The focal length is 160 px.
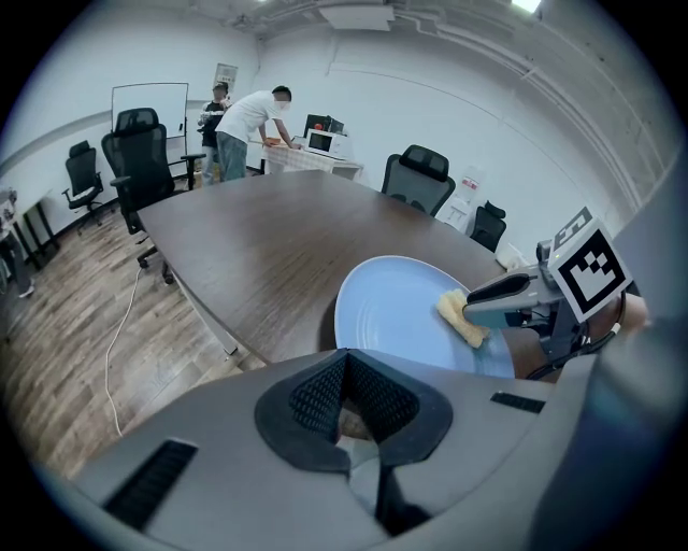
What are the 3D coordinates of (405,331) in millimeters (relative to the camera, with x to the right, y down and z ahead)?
(73, 73, 186)

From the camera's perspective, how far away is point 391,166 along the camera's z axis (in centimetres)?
107.9

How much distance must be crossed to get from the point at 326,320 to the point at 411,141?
282.9cm

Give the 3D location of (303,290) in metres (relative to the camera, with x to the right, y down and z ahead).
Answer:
(-0.052, 0.021, 0.195)

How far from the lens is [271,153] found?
66.46 inches

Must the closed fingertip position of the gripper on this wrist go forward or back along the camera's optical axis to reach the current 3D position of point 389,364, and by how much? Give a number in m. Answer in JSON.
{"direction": "back", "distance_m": 0.027}

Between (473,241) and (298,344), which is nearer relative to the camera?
(298,344)

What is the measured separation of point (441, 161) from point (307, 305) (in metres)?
1.32

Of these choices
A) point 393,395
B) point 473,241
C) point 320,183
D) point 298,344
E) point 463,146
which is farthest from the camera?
point 463,146

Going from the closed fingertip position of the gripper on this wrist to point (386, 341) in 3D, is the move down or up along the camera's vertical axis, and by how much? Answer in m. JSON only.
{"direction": "down", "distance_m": 0.023}

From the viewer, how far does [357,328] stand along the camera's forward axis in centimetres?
16.5

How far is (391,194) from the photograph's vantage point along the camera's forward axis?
3.855 feet

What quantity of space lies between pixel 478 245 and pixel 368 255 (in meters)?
0.67

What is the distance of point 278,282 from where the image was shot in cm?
19.2

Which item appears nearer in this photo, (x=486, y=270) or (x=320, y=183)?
(x=486, y=270)

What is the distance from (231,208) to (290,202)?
137mm

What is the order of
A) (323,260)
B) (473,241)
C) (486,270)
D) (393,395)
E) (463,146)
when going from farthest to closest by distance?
1. (463,146)
2. (473,241)
3. (486,270)
4. (323,260)
5. (393,395)

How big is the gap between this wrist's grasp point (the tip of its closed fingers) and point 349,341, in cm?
4.1

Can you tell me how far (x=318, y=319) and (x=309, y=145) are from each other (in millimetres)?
2127

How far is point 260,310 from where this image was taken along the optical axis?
0.521 feet

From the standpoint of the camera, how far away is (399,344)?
170 mm

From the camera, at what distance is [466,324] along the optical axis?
0.19 m

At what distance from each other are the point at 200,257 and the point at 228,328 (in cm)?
12.0

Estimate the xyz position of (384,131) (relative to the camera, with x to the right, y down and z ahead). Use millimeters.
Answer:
(580, -2146, 1984)

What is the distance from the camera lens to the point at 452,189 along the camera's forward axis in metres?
1.02

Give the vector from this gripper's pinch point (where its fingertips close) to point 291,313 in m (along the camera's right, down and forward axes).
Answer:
(-0.067, -0.009, 0.058)

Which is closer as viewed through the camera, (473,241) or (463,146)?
(473,241)
